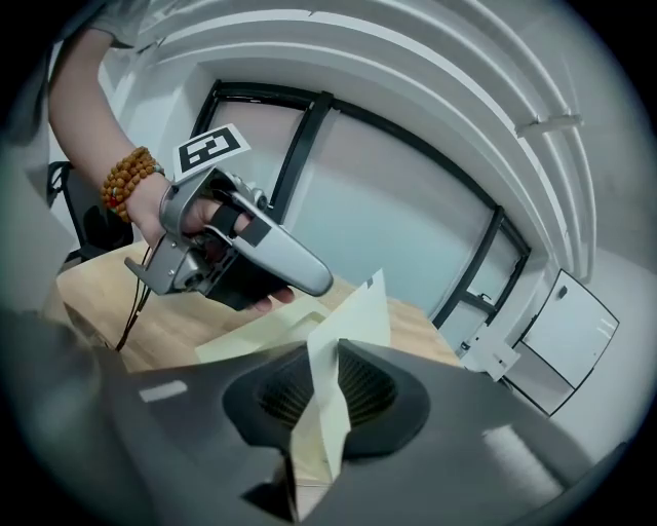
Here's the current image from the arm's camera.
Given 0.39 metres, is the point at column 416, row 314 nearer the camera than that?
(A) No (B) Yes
(A)
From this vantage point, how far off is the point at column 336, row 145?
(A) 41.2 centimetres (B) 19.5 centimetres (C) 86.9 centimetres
(C)
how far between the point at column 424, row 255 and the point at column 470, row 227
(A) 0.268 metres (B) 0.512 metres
(B)
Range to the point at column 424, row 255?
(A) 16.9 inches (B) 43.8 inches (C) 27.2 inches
(B)
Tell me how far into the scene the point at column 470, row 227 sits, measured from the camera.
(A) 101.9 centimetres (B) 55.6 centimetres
(A)
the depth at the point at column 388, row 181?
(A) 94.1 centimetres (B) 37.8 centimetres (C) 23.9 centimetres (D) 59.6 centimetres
(A)
